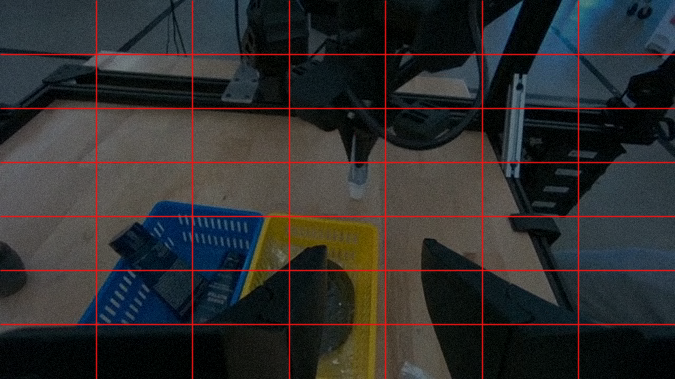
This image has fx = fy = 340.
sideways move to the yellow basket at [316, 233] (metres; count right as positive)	-0.03
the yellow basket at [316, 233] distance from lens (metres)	0.35
